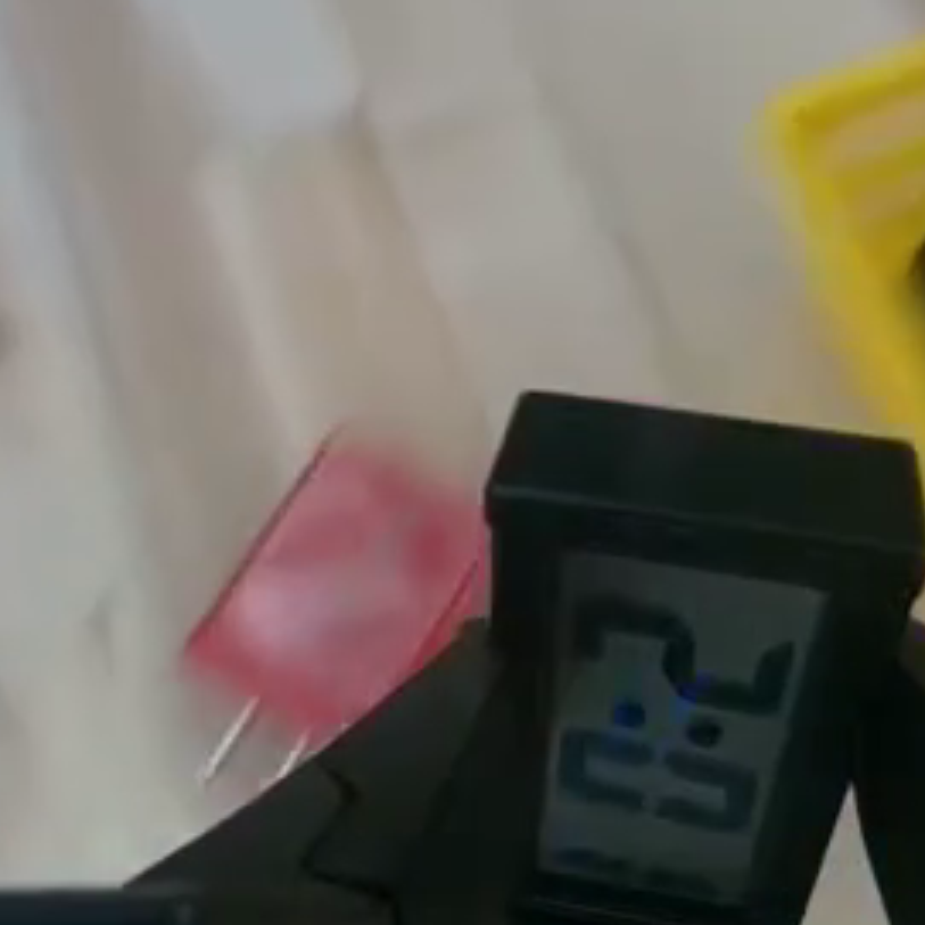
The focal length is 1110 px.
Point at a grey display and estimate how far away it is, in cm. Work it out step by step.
Location: (680, 639)
Opposite edges: (558, 711), (784, 748)
Size in the image = sqrt((784 - 558)^2 + (748 - 711)^2) = 229 px
Real size: about 2.0 cm
Distance = focal length * real size / size in the image = 1110 * 2.0 / 229 = 9.7 cm
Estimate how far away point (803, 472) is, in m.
0.092
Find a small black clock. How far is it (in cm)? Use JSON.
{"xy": [711, 537], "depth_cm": 8.7}
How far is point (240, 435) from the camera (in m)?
0.254
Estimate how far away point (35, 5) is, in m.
0.289
